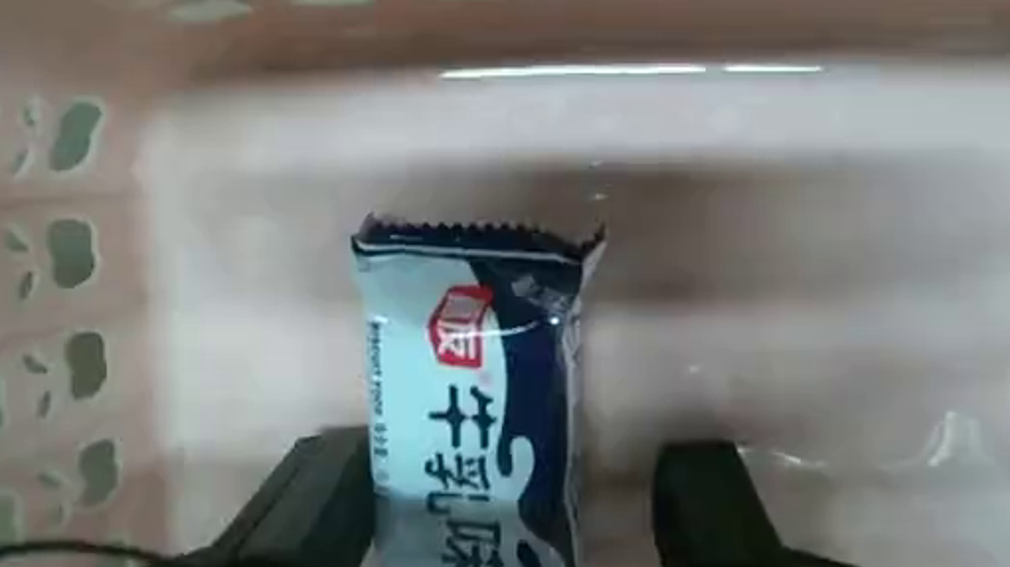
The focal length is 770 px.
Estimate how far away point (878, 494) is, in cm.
15.9
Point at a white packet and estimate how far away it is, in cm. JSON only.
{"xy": [477, 415], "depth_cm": 14.1}
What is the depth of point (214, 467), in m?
0.169
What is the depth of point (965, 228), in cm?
15.0
